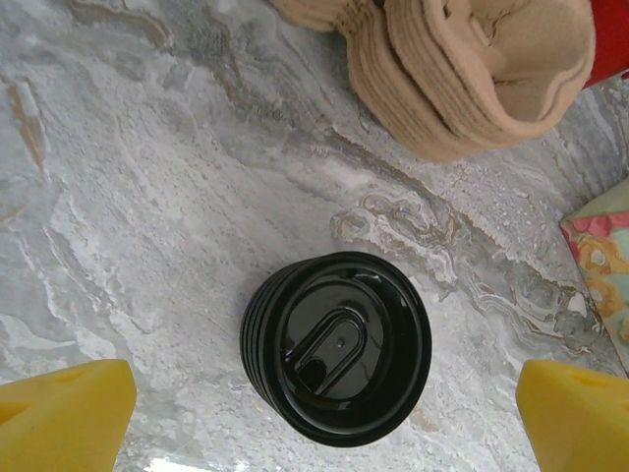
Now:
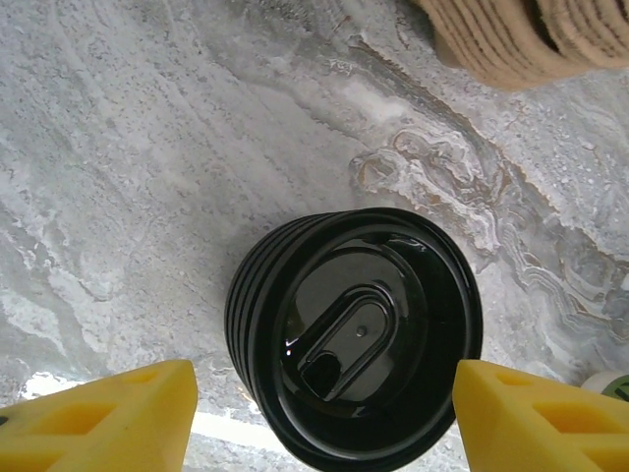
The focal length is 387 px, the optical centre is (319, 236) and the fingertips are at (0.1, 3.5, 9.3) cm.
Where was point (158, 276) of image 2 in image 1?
[188, 313]
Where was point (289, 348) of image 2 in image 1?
[287, 356]
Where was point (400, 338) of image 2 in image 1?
[371, 347]
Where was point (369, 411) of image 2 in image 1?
[350, 405]
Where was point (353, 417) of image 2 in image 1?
[339, 410]
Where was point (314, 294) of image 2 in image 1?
[304, 317]
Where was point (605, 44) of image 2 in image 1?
[487, 136]
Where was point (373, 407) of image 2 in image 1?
[353, 402]
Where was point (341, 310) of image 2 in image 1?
[324, 327]
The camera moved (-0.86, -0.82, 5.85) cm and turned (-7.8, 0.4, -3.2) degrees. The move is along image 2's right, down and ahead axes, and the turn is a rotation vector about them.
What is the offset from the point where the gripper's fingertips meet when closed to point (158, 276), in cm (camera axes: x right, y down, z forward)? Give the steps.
Match in image 1: (188, 313)
Lens distortion: small
Without the rotation = (188, 313) rotated by (7.8, -0.4, 3.2) degrees = (185, 252)
Shift in x = 185 - 158 = 27 px
Pixels from centre = 185 - 319 = -134 px
Depth = (focal length × move right - pixels from centre × move ahead) / shift = (387 × (-0.86) - (-134) × 5.85) / 27 = (-332.82 - (-783.9)) / 27 = 451.08 / 27 = 16.7 cm
Right of the camera = (x - centre x) × depth / focal length = (158 - 319) × 16.7 / 387 = -6.9 cm
Down from the camera = (y - centre y) × depth / focal length = (276 - 236) × 16.7 / 387 = 1.7 cm
Offset = (right, down, depth) - fingertips = (-6.9, 1.7, 16.7) - (0.1, 3.5, 9.3) = (-7.0, -1.8, 7.4) cm
Would the fingertips close on that exact spot? no
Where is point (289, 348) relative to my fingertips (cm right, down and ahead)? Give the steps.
Match in image 1: (287, 356)
Lens distortion: small
Without the rotation = (287, 356) rotated by (7.8, -0.4, 3.2) degrees = (280, 298)
Shift in y = 298 - 348 = -50 px
Pixels from centre = 298 - 236 = 62 px
Depth = (focal length × move down - pixels from centre × move ahead) / shift = (387 × (-0.82) - 62 × 5.85) / (-50) = (-317.34 - 362.7) / (-50) = -680.04 / (-50) = 13.6 cm
Right of the camera = (x - centre x) × depth / focal length = (289 - 319) × 13.6 / 387 = -1.1 cm
Down from the camera = (y - centre y) × depth / focal length = (348 - 236) × 13.6 / 387 = 3.9 cm
Offset = (right, down, depth) - fingertips = (-1.1, 3.9, 13.6) - (0.1, 3.5, 9.3) = (-1.2, 0.4, 4.3) cm
Would the fingertips close on that exact spot? no
